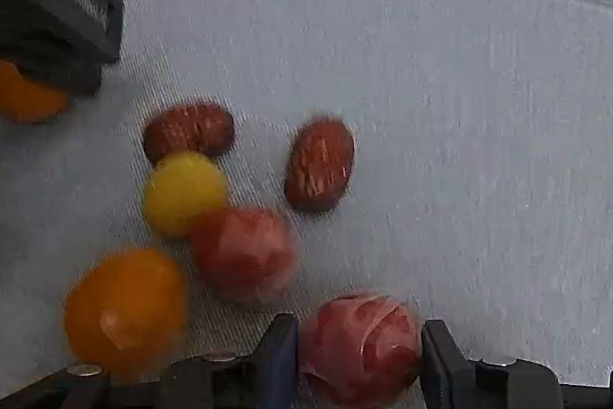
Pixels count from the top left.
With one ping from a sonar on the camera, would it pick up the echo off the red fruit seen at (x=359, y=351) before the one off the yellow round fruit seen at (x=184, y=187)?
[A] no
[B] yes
[B] yes
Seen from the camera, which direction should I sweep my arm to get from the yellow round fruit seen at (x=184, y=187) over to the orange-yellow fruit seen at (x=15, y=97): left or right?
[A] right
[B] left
[B] left
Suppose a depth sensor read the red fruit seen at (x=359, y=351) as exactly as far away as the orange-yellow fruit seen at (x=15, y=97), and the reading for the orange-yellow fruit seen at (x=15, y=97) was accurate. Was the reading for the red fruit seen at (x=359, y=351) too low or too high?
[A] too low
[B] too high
[B] too high
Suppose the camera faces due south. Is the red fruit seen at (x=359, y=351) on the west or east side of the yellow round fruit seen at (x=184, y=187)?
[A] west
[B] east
[A] west
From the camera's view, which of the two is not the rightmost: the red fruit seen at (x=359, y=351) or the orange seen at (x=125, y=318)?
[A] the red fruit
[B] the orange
[B] the orange
